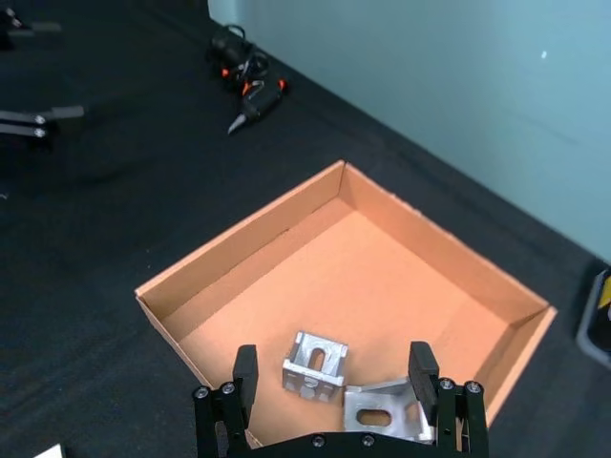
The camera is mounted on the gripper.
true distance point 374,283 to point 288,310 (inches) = 2.9
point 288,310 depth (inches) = 11.0
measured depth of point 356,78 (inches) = 31.6
